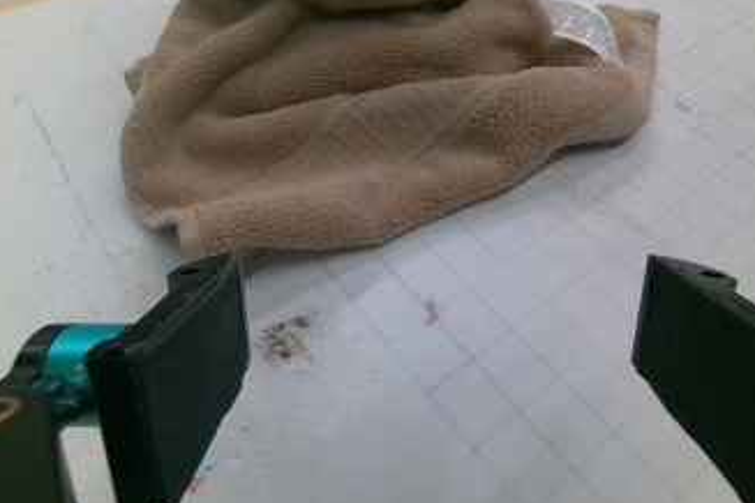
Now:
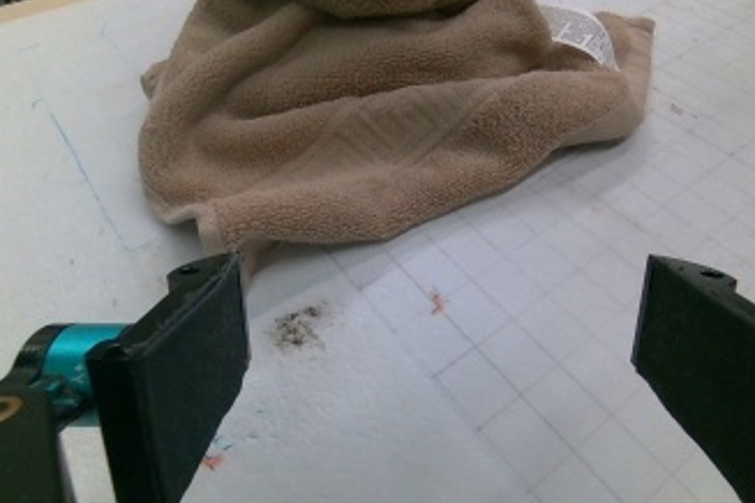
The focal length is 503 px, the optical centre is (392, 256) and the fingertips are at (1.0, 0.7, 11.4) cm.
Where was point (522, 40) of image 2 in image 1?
[523, 34]
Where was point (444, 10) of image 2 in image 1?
[441, 3]
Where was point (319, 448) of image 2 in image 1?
[307, 469]
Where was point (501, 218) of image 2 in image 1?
[499, 222]
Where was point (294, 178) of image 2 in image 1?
[283, 180]
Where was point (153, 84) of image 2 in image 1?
[137, 80]
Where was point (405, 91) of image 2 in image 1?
[399, 88]
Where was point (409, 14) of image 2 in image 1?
[404, 8]
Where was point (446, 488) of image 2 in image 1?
out of view
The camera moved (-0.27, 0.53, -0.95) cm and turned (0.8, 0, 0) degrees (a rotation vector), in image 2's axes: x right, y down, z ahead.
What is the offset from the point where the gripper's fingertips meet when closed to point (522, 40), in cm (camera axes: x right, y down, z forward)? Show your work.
In image 1: (523, 34)
Lens distortion: small
Without the rotation = (523, 34) rotated by (-0.8, 0, 0) degrees = (522, 42)
Disparity in y = 42 - 40 = 2 px, too small to triangulate
Depth ≈ 25.1 cm
Right of the camera = (x - centre x) * depth / focal length = (522 - 392) * 25.1 / 503 = 6.5 cm
Down from the camera = (y - centre y) * depth / focal length = (40 - 256) * 25.1 / 503 = -10.8 cm
From the fingertips = (right, down, depth) - fingertips = (6.5, -10.8, 25.1) - (1.0, 0.7, 11.4) = (5.5, -11.5, 13.7) cm
Between the fingers? no
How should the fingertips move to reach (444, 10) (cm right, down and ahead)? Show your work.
In image 1: (441, 3)
Lens distortion: small
Without the rotation = (441, 3) rotated by (-0.8, 0, 0) degrees = (441, 12)
Disparity in x = 441 - 444 = -3 px, too small to triangulate
Depth ≈ 25.5 cm
Right of the camera = (x - centre x) * depth / focal length = (444 - 392) * 25.5 / 503 = 2.6 cm
Down from the camera = (y - centre y) * depth / focal length = (10 - 256) * 25.5 / 503 = -12.5 cm
From the fingertips = (right, down, depth) - fingertips = (2.6, -12.5, 25.5) - (1.0, 0.7, 11.4) = (1.6, -13.2, 14.1) cm
Between the fingers? no
